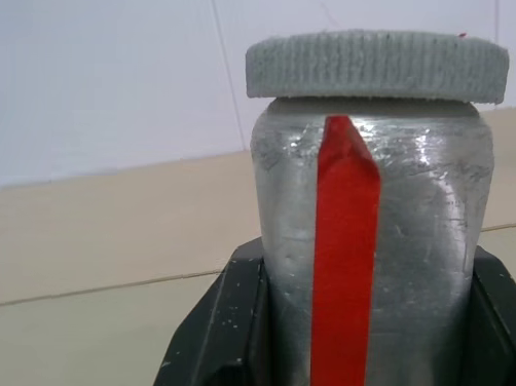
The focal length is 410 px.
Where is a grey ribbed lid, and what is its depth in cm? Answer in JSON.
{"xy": [357, 63], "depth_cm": 5.9}
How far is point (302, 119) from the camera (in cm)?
6.4
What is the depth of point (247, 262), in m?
0.075
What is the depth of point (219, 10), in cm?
60.4
